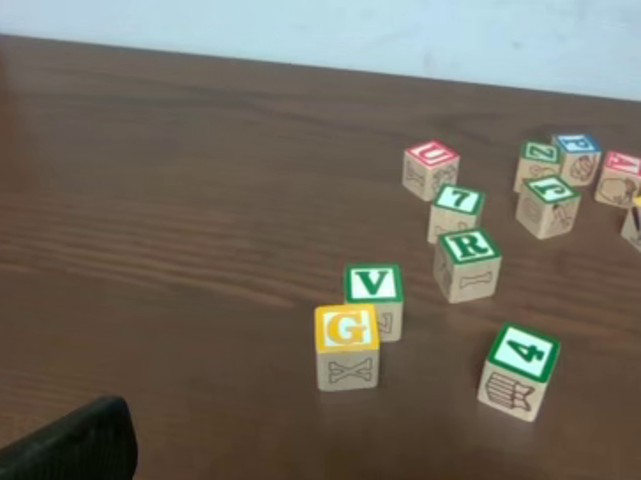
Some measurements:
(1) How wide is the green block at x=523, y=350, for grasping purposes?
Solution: Edge to edge, the green block at x=523, y=350 spans 1.2 in.
